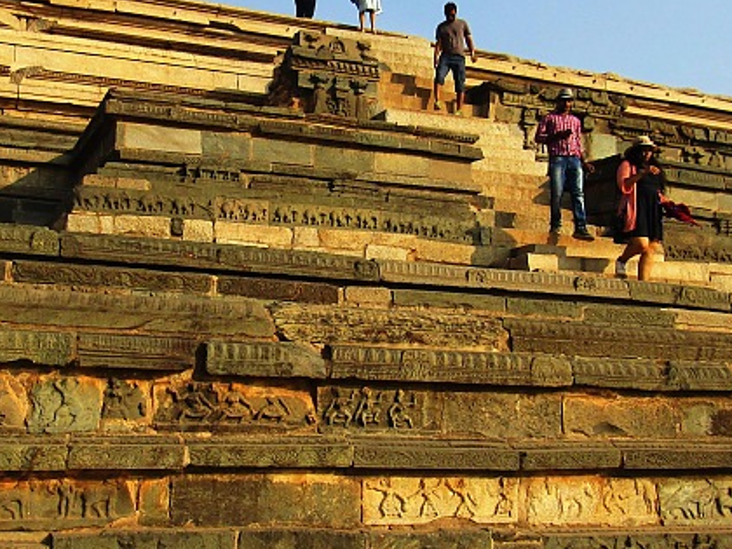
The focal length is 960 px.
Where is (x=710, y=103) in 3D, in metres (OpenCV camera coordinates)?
(7.73, -3.87, 22.46)

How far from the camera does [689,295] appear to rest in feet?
27.5

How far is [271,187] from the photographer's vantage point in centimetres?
859

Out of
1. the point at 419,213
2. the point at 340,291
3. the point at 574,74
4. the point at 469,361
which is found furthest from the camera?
the point at 574,74

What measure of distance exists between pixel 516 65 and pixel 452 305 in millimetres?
13282

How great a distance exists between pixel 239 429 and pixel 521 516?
5.90ft

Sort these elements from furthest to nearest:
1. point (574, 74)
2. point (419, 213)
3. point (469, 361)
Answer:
point (574, 74) → point (419, 213) → point (469, 361)

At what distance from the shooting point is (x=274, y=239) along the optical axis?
8.25 m

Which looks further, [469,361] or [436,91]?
[436,91]

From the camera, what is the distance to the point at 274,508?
17.0ft

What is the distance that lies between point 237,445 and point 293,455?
0.31m

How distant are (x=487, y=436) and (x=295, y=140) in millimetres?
4189

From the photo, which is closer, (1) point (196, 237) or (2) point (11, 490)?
(2) point (11, 490)

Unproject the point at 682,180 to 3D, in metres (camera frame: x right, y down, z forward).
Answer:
(4.27, -1.28, 13.49)

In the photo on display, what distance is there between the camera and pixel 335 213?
8619 mm

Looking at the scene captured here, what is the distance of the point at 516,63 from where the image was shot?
64.2 feet

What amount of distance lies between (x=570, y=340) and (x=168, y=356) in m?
2.74

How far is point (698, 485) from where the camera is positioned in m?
6.39

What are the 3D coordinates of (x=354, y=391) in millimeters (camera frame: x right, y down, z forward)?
(-71, 678, 5623)

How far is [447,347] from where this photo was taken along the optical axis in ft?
20.2

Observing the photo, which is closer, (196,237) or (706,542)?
(706,542)

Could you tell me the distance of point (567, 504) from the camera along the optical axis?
19.6 ft

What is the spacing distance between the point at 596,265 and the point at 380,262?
9.99 ft
